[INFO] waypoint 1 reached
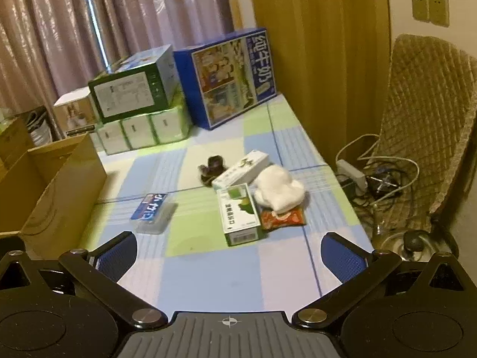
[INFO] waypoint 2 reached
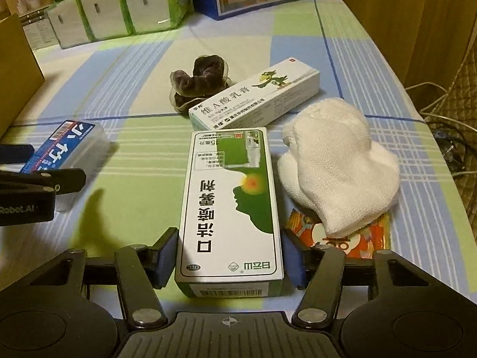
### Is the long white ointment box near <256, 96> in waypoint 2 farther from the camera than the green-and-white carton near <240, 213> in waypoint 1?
nope

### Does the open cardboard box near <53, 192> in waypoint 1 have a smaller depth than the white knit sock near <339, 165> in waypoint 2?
nope

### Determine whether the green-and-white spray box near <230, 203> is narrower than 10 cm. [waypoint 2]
yep

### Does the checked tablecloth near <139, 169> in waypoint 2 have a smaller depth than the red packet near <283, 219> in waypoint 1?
yep

